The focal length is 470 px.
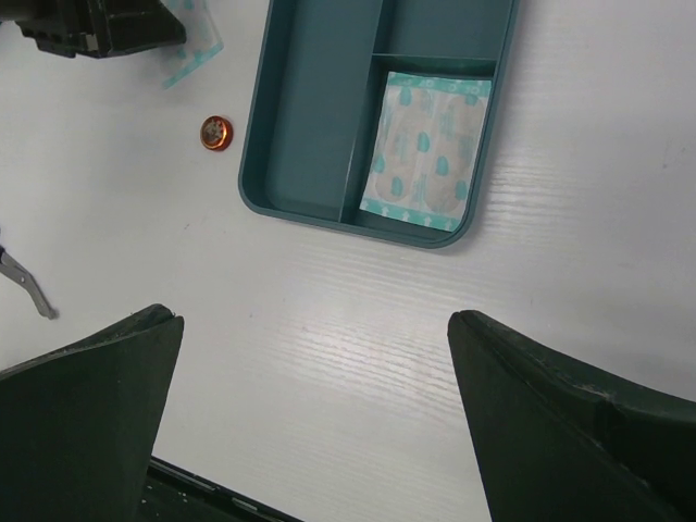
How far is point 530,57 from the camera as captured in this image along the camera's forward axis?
0.899 feet

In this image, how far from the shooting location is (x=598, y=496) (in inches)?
2.90

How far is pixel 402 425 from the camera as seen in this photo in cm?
30.4

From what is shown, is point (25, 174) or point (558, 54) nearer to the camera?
point (558, 54)

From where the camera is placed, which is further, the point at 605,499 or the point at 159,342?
the point at 159,342

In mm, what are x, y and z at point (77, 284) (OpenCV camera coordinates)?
(-247, 21, 412)

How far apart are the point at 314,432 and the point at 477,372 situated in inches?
8.95

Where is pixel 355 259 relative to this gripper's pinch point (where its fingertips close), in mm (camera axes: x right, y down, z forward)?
(15, -19, 166)

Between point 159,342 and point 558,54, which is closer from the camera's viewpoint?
point 159,342

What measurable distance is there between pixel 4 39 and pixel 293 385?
1.482 feet

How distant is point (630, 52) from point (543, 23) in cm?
4.9

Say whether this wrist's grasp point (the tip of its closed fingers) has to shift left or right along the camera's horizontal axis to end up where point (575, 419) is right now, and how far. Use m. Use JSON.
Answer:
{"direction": "right", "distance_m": 0.049}

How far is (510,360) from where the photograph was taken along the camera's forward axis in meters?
0.106

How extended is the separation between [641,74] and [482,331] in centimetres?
21.3

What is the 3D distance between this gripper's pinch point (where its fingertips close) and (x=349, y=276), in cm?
16.8

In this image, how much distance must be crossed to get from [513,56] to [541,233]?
0.105 m

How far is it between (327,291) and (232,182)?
0.369ft

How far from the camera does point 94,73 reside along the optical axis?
0.401 metres

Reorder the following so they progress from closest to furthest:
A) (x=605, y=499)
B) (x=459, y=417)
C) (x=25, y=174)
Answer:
(x=605, y=499) → (x=459, y=417) → (x=25, y=174)

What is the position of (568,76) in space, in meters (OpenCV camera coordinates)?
(0.123, -0.103, 0.267)

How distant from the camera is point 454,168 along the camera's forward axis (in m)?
0.286

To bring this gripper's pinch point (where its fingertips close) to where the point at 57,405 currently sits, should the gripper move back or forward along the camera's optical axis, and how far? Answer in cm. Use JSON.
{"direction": "back", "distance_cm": 7.1}

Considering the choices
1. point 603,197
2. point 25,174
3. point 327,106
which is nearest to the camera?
point 603,197

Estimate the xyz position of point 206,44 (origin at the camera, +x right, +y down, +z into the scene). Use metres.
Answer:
(-0.111, -0.169, 0.357)

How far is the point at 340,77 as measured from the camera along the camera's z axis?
31.6cm

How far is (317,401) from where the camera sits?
1.070ft

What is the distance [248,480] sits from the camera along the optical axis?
348mm
